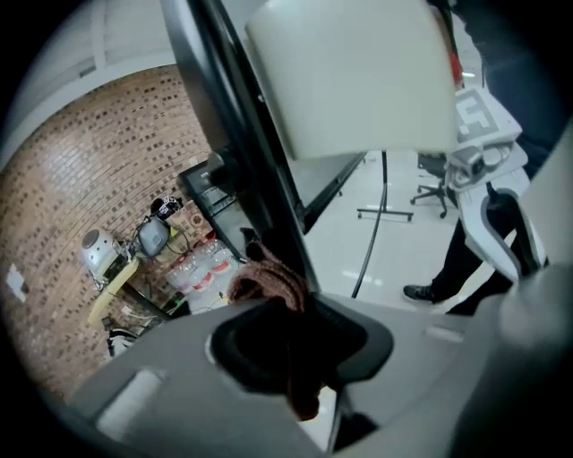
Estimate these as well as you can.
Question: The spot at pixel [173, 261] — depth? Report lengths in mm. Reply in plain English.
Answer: The distance between the lens and the spot at pixel [173, 261] is 811 millimetres.

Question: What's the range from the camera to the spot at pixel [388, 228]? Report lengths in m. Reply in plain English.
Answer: Looking through the camera, the spot at pixel [388, 228] is about 1.105 metres away.

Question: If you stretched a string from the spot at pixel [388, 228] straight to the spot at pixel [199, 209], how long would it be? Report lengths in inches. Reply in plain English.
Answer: Going straight from the spot at pixel [388, 228] to the spot at pixel [199, 209] covers 63.4 inches.

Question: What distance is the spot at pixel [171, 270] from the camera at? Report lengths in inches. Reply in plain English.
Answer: The range from the camera to the spot at pixel [171, 270] is 34.0 inches.

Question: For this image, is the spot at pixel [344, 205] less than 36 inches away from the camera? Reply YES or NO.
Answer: NO

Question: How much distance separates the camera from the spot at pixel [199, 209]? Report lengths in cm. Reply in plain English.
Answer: The camera sees the spot at pixel [199, 209] at a depth of 94.3 centimetres.

